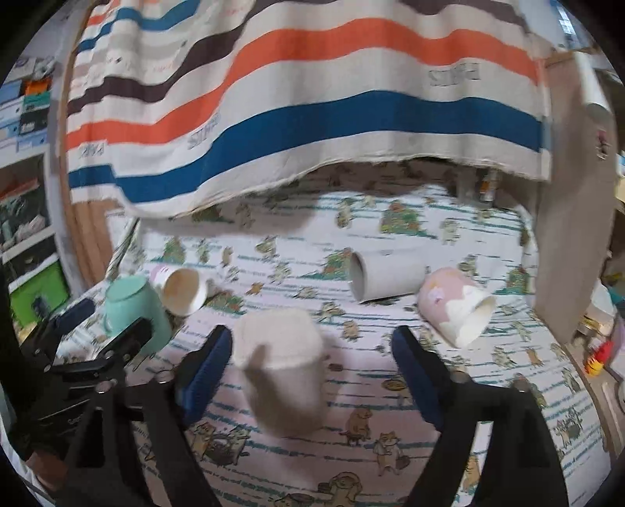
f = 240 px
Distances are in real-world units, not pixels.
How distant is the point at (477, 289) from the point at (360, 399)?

about 0.191 m

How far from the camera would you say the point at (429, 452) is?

about 0.142 m

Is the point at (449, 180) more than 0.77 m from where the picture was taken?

no

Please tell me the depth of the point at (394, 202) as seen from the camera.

about 0.393 m

